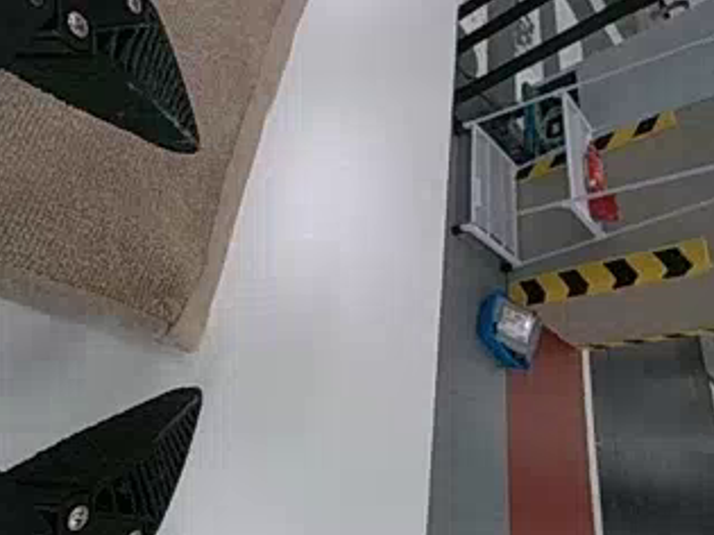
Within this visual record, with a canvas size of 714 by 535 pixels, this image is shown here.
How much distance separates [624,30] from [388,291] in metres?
6.832

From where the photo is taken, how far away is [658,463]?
3280 millimetres

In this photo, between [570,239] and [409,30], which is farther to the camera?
[570,239]

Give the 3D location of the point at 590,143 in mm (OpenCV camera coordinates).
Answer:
(935, -495, 1902)

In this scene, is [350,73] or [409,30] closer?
[350,73]

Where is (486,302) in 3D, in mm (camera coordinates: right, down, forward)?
(537, 146, 2008)

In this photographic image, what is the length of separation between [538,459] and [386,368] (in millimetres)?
2076

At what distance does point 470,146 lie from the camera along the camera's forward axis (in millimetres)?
2221

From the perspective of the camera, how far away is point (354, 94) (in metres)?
0.365

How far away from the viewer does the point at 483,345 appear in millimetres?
1989

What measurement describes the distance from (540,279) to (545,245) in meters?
0.152

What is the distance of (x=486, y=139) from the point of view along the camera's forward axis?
2231 mm

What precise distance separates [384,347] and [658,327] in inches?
93.67

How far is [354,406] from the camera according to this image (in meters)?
0.295

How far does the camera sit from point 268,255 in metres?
0.280

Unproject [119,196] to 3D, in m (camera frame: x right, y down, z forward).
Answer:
(-0.105, -0.032, 0.225)

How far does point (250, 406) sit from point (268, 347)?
1.25 inches

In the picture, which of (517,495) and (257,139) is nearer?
(257,139)

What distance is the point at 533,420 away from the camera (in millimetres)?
2132

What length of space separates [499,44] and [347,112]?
2.878 meters

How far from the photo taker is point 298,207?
0.303 metres

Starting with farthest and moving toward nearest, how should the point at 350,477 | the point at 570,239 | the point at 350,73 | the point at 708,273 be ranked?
the point at 570,239 > the point at 708,273 > the point at 350,73 > the point at 350,477

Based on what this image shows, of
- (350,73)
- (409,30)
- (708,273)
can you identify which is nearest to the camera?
(350,73)
